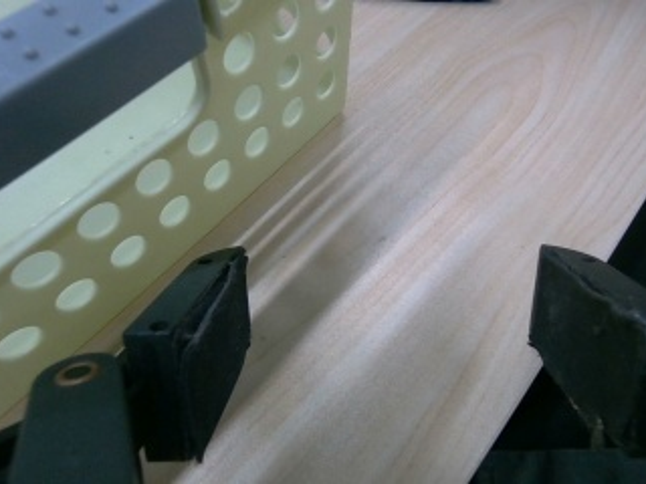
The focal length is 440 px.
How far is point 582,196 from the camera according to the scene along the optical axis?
0.14 metres

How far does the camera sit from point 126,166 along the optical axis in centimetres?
9.2

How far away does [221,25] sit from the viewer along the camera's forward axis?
0.242ft

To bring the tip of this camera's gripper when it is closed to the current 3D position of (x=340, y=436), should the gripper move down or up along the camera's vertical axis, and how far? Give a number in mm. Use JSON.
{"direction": "down", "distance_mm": 43}

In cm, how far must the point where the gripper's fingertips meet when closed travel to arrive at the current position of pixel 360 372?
3.0

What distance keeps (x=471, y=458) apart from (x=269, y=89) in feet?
0.36

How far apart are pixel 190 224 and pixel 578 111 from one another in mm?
145

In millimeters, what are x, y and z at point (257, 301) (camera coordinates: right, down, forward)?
(-19, 17, 130)

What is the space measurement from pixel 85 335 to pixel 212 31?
0.292 ft

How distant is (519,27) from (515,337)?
0.450 ft

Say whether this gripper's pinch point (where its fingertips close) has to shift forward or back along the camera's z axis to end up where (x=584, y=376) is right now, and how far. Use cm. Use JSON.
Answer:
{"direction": "back", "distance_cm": 3.6}

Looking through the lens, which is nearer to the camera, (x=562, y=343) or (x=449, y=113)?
(x=562, y=343)

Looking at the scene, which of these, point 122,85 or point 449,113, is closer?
point 122,85

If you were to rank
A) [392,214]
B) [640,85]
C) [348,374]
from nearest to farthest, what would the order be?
1. [348,374]
2. [392,214]
3. [640,85]

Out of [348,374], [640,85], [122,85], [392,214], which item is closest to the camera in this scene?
[122,85]

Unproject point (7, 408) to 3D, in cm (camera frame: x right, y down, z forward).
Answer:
(-7.0, 3.7, 10.2)

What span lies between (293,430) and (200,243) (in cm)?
6.2

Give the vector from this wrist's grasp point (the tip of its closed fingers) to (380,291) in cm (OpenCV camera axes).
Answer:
(-0.1, 0.7, 1.8)

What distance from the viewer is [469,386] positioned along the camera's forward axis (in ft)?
0.38

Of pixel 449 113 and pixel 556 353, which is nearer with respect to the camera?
pixel 556 353

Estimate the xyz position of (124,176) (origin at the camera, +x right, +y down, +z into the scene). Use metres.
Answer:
(-0.040, -0.013, 0.092)

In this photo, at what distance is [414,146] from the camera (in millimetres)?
154

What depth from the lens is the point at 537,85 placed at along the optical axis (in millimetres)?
165

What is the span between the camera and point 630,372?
0.209 feet

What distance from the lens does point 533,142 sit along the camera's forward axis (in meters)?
0.15

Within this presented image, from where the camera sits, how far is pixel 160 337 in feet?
0.21

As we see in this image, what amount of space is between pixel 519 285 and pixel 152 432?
0.11m
